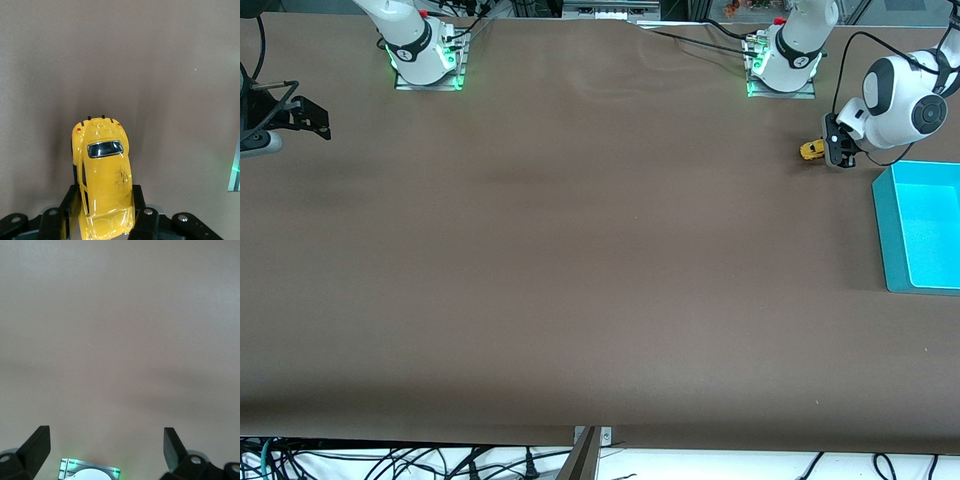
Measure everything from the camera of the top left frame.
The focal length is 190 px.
more distant: the spot at pixel (x=239, y=57) or the car at (x=102, y=160): The spot at pixel (x=239, y=57)
more distant: the spot at pixel (x=47, y=11) or the spot at pixel (x=168, y=148): The spot at pixel (x=168, y=148)
more distant: the spot at pixel (x=73, y=59) or the spot at pixel (x=141, y=153): The spot at pixel (x=141, y=153)
estimated depth of the spot at pixel (x=31, y=135): 14.6 centimetres
3D distance between the car at (x=102, y=160) and the spot at pixel (x=168, y=148): 8.4 centimetres
the spot at pixel (x=83, y=118) camera distance: 16.0 centimetres
